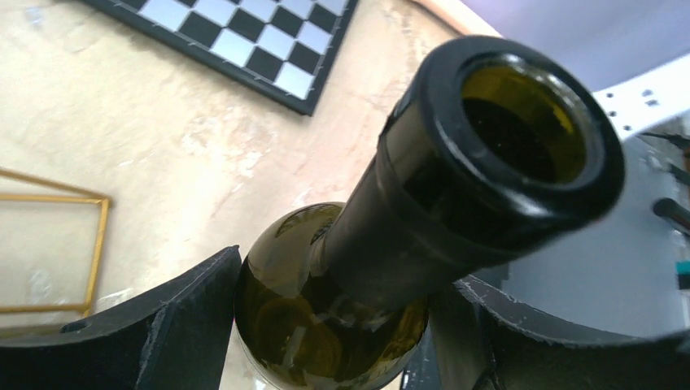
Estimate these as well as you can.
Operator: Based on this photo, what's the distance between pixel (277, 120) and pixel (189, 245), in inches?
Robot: 6.3 in
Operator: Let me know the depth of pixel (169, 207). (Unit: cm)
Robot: 31.7 cm
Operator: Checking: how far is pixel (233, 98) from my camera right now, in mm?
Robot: 373 mm
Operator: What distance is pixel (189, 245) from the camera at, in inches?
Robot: 12.4 in
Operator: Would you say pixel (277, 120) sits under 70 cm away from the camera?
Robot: yes
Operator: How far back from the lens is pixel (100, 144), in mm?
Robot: 308 mm
